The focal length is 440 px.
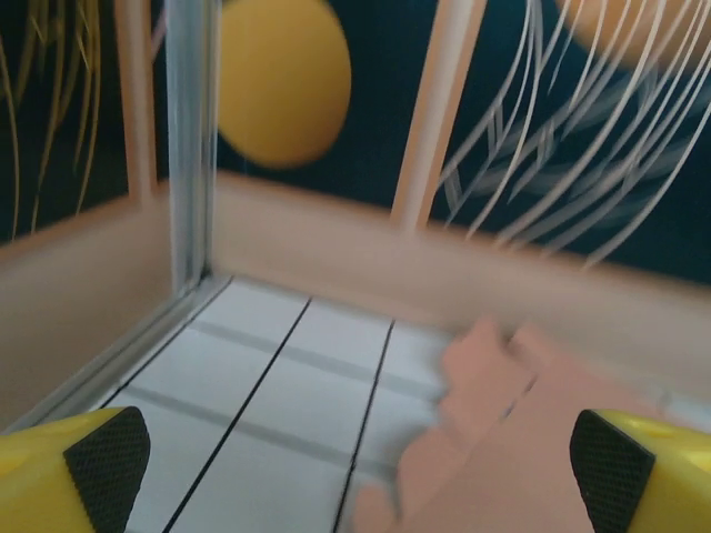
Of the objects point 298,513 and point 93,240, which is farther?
point 93,240

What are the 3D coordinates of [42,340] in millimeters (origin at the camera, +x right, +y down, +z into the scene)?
(-257, 59, 360)

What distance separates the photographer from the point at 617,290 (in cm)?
47.3

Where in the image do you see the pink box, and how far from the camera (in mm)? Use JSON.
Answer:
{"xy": [534, 445], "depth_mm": 377}

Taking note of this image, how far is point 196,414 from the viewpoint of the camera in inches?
13.78

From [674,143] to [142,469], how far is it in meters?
0.491

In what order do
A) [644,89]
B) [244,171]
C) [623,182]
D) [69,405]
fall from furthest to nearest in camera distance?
[244,171] > [623,182] > [644,89] > [69,405]

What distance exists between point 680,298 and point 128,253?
0.582 m

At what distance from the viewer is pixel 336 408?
38.1 cm

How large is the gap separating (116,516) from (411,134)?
0.430m

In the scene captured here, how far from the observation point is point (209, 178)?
521 millimetres

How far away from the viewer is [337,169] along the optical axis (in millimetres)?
490

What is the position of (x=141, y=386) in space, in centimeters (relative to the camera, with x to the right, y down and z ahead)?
(-17.7, 9.8, 36.4)

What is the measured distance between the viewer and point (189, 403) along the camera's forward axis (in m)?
0.358

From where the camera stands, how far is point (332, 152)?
0.483 m

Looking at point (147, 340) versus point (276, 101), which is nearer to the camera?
point (147, 340)

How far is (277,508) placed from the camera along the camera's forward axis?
294mm

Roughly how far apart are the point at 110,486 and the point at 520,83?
446mm
